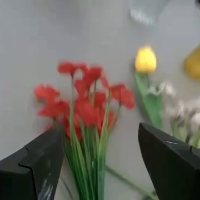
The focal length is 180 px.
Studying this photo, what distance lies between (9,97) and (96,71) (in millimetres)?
118

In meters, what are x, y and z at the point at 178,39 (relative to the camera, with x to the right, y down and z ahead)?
(0.167, -0.130, 0.399)

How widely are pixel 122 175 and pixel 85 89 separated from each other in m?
0.11

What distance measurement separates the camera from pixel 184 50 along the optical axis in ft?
1.25

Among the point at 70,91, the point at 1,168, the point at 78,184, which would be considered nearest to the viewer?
the point at 1,168

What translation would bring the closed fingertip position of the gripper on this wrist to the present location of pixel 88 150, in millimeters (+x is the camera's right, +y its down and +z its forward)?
(-14, 35, 83)

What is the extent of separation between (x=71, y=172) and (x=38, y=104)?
97 millimetres

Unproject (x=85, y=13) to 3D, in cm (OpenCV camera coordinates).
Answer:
(-2.9, -17.4, 36.1)

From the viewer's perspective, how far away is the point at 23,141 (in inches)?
8.04

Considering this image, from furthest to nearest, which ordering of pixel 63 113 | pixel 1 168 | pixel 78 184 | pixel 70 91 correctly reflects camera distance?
pixel 70 91, pixel 63 113, pixel 78 184, pixel 1 168

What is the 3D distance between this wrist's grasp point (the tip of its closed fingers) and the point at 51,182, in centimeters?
4.3

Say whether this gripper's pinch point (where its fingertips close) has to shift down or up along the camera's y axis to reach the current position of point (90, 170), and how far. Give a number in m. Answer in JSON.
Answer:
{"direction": "down", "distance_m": 0.053}

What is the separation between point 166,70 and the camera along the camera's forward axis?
0.34 metres

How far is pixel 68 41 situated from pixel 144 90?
15.1 centimetres

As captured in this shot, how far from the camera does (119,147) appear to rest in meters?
0.23

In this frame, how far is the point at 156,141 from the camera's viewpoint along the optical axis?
0.09 metres

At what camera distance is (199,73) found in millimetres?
341

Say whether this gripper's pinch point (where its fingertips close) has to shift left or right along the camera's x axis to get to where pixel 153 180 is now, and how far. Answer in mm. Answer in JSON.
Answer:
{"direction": "right", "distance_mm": 25}

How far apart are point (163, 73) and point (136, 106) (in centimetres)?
9.9

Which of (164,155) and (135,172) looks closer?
(164,155)

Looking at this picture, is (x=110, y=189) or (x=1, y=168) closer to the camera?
(x=1, y=168)

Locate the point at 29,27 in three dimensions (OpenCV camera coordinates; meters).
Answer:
(-0.122, -0.126, 0.302)

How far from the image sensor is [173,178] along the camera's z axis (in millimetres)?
73

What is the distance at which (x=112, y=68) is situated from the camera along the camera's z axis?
30.4 centimetres

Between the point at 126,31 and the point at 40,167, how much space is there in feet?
1.15

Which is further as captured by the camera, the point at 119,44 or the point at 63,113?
the point at 119,44

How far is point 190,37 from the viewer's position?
16.36 inches
